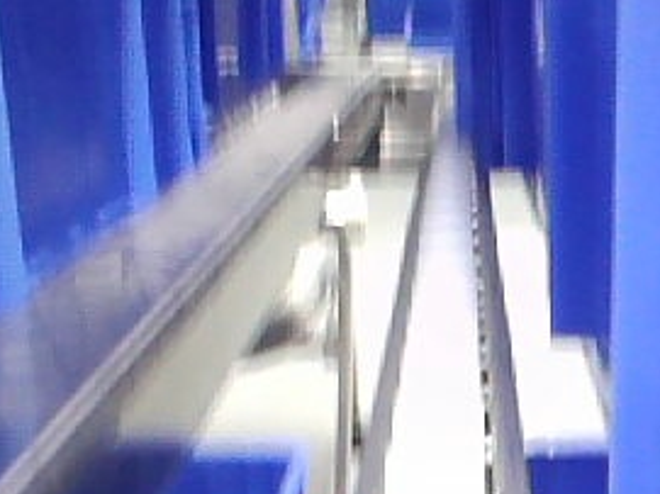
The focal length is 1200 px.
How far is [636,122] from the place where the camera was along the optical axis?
18.7 centimetres

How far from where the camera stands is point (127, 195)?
467 millimetres

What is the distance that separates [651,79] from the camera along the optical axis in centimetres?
18.6

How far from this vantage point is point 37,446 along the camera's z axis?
25.4 cm

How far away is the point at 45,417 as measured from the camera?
0.881ft

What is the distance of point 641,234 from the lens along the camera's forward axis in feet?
0.623

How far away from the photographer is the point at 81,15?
40.1 cm
